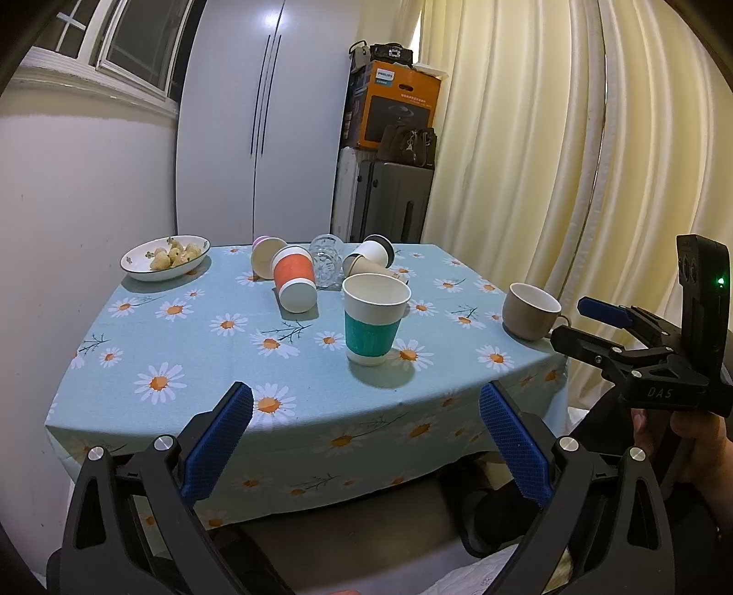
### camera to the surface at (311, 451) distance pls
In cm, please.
Roughly 26.9 centimetres from the viewpoint.

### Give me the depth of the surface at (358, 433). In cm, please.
28.1 centimetres.

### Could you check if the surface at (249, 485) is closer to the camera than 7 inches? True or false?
false

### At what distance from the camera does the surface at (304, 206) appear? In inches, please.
It's about 65.9 inches away.

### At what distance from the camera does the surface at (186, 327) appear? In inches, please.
That's 13.1 inches.

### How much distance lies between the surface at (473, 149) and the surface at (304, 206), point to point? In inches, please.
41.4 inches or so.

